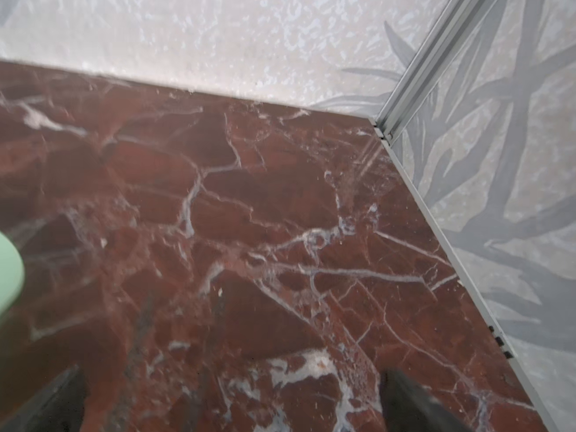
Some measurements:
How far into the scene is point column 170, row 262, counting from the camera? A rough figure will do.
Approximately 0.23 meters.
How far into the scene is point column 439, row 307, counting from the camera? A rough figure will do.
Approximately 0.31 meters.
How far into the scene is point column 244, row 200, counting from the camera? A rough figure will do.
Approximately 0.30 meters.
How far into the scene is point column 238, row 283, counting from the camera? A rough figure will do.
Approximately 0.24 meters.
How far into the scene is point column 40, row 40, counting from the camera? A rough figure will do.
Approximately 0.33 meters.
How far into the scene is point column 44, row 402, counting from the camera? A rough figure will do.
Approximately 0.07 meters.
